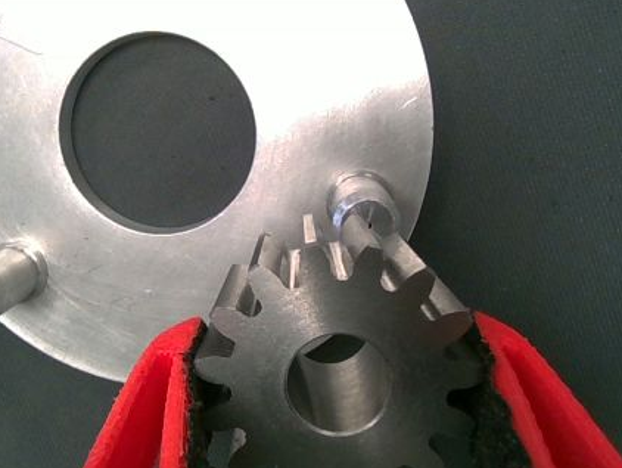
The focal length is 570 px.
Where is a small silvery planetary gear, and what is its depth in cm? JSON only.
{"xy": [333, 366], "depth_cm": 9.6}
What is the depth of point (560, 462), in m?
0.071
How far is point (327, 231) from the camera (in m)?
0.144
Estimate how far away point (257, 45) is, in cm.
13.8
